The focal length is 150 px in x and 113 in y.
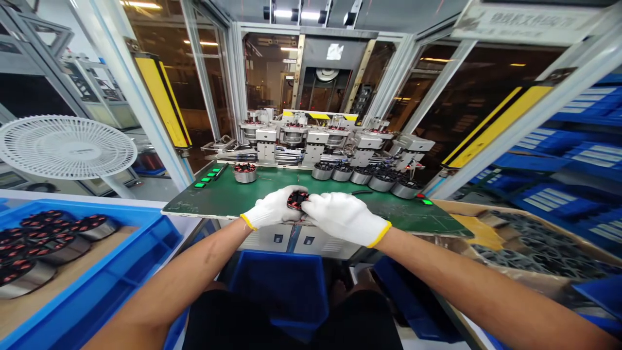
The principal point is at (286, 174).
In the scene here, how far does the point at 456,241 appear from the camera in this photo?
375 mm

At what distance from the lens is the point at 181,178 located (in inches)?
20.92

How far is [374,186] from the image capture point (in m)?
0.48

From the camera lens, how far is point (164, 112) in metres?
0.38

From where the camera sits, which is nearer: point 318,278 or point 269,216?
point 269,216

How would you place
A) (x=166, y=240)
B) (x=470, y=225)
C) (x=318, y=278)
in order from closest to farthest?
(x=166, y=240) < (x=470, y=225) < (x=318, y=278)

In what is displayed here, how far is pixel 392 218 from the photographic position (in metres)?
0.38

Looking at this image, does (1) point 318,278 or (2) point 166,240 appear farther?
(1) point 318,278

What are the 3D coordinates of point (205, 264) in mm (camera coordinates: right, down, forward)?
(-125, 185, 236)

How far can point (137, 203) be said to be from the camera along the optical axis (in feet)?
2.52

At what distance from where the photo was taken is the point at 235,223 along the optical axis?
11.12 inches

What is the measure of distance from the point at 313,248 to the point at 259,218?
77.8cm

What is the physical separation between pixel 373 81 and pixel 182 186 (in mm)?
1571

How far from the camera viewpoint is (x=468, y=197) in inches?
83.94

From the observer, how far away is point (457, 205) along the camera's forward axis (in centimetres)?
52.8

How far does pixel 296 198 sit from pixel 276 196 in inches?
2.24

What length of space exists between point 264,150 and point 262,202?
252 mm

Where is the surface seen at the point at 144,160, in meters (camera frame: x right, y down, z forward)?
(-1.761, -0.232, 1.896)

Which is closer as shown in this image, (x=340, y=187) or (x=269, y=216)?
(x=269, y=216)

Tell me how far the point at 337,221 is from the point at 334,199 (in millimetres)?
45

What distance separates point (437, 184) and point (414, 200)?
14.6cm

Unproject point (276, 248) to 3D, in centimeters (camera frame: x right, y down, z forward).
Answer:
(-5.0, 58.4, 90.5)

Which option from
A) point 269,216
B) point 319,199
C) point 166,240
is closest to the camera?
point 319,199
